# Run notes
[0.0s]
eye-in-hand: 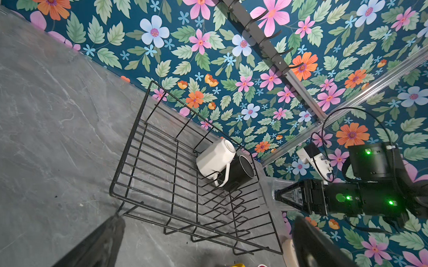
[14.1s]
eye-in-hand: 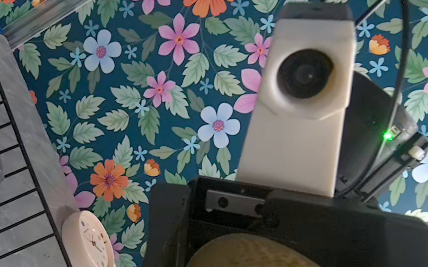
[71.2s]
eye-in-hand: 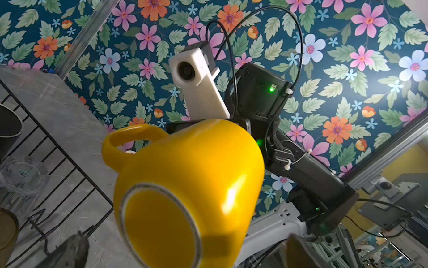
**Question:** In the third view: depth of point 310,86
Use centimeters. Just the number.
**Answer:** 74.9

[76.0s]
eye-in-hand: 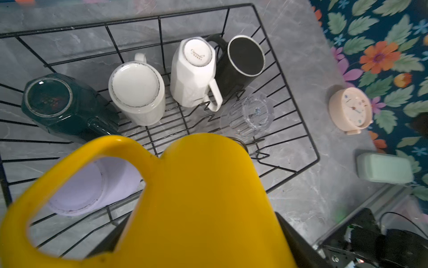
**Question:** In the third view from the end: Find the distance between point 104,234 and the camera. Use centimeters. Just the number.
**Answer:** 67.1

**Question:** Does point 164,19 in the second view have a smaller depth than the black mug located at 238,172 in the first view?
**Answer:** No

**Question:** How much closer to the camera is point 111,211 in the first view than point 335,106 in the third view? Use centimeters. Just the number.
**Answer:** 42.4

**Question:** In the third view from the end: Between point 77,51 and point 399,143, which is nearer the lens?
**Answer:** point 399,143

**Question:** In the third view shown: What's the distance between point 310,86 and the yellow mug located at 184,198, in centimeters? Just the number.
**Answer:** 75.4

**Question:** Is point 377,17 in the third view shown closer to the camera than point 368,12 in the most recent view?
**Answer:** No

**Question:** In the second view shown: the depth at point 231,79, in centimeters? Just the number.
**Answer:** 79.2

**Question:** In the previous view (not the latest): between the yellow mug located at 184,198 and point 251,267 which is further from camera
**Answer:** point 251,267

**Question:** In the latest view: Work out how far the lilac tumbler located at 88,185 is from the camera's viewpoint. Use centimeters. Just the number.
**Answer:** 15.8

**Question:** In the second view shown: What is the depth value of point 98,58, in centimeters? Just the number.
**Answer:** 80.4

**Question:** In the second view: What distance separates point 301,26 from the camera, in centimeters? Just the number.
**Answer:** 16.0

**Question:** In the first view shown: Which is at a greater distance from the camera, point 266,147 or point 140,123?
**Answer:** point 266,147

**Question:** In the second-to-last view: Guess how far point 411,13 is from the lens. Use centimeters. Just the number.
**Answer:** 70.4

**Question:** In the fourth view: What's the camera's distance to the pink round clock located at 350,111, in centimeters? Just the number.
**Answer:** 45.5

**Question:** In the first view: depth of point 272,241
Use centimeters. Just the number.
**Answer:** 66.7

